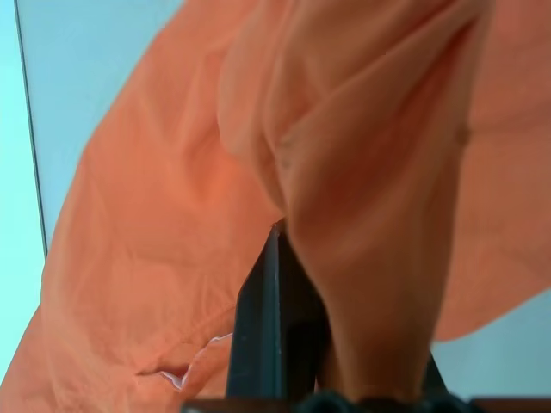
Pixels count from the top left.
point (237, 350) distance to camera:
6.5 cm
estimated depth of point (515, 101):
13.3 cm
measured depth of point (494, 288):
14.1 cm
point (495, 190) distance to camera:
13.9 cm
point (519, 155) camera depth:
13.7 cm
point (37, 351) camera depth:
19.8 cm
distance point (494, 288) to point (515, 101):
7.7 cm
spatial distance point (237, 350) to point (495, 190):
12.8 cm
